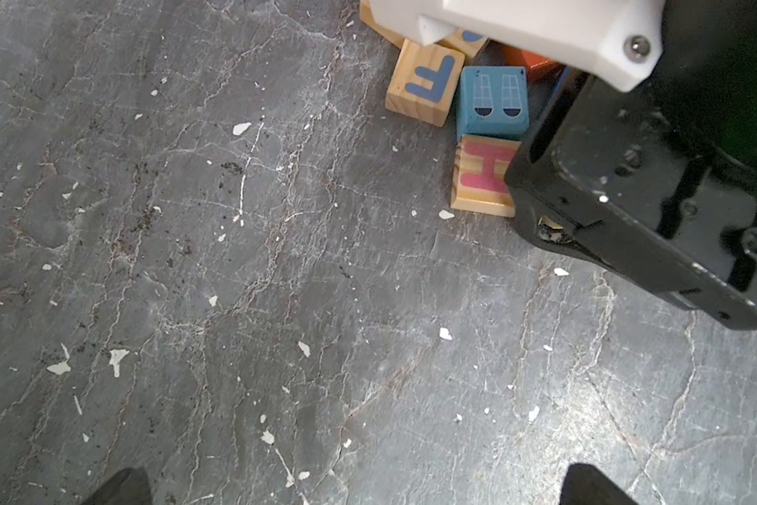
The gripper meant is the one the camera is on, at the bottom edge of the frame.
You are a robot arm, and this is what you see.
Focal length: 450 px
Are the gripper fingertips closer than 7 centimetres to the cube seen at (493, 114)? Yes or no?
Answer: no
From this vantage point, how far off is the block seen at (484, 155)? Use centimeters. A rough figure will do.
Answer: 20
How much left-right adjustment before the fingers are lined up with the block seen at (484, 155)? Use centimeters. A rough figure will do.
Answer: right: 6
